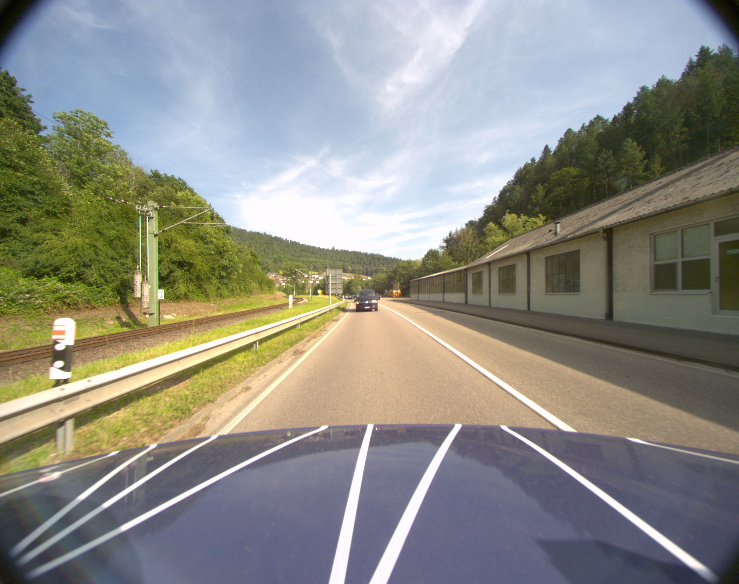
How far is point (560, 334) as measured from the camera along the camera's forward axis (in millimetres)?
8508

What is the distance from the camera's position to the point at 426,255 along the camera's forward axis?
71.7 meters

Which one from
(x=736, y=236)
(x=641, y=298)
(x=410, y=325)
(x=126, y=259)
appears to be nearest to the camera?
(x=736, y=236)

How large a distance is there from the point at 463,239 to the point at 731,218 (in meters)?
57.6

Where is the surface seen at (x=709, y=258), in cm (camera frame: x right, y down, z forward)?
(953, -101, 731)

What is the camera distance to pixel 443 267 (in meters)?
66.9

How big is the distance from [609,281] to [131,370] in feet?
49.8

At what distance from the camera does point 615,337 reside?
7751 millimetres

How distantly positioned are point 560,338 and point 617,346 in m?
1.65

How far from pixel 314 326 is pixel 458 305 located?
16731 mm

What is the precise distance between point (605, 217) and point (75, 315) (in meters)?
30.7

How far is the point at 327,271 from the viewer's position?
35164 millimetres

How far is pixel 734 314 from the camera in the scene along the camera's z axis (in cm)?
749

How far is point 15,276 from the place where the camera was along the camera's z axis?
1693 centimetres

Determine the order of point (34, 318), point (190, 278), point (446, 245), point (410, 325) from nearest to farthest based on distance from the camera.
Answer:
1. point (410, 325)
2. point (34, 318)
3. point (190, 278)
4. point (446, 245)

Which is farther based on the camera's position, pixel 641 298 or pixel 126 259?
pixel 126 259

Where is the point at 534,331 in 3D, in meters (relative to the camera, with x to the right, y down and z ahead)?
(6.05, 1.34, 9.58)

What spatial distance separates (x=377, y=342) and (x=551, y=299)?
34.8 feet

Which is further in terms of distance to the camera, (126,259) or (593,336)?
(126,259)

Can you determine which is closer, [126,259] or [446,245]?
[126,259]

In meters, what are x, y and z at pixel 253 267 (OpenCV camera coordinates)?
(-25.51, -5.83, 56.25)

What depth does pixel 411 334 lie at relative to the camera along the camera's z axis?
10.3 m

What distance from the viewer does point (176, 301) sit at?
2706 cm
